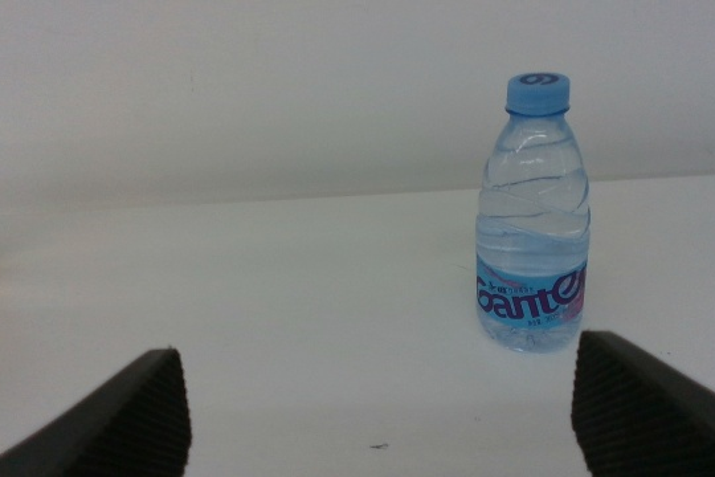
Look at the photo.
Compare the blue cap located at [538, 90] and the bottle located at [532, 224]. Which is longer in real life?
bottle

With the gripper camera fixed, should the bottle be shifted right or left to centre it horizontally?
left

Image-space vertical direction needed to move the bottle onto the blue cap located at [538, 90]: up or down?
up

